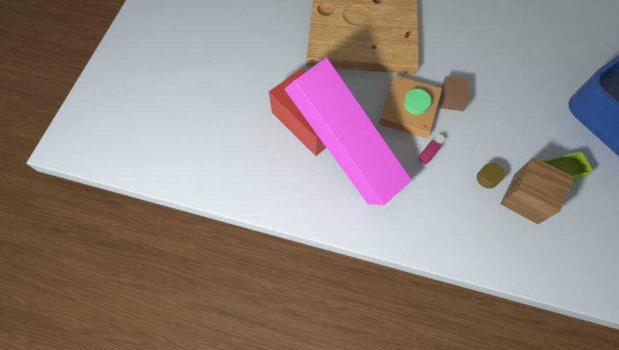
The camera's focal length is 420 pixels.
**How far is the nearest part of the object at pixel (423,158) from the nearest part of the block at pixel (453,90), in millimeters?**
50

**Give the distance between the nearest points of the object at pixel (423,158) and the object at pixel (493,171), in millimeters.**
60

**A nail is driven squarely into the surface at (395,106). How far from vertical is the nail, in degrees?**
0

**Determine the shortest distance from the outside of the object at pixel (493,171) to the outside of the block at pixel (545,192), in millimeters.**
14

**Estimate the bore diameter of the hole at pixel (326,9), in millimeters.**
29

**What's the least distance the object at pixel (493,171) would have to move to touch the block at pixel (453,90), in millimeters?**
95

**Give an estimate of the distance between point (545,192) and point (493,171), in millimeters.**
69

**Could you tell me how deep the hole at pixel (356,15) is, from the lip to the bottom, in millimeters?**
5

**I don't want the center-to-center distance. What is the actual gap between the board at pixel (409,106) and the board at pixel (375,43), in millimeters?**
17

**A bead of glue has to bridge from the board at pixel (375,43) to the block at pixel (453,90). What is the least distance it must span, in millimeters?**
42

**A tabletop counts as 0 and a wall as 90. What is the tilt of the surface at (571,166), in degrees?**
0

